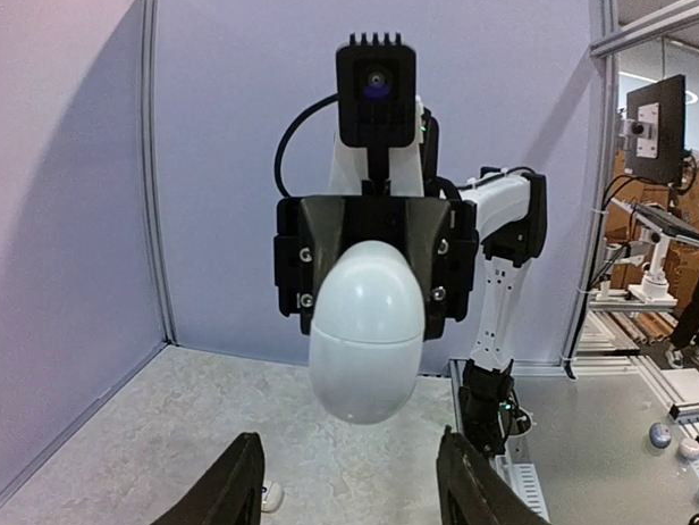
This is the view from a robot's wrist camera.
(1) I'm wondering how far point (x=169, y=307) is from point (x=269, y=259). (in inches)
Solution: Roughly 13.3 inches
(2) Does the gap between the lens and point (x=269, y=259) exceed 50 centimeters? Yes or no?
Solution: Yes
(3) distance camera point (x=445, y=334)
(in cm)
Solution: Roughly 86.2 centimeters
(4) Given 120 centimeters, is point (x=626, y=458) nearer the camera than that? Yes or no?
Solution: Yes
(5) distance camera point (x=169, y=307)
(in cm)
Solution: Roughly 95.5 centimeters
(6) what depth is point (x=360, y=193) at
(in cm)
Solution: Roughly 18.8 centimeters
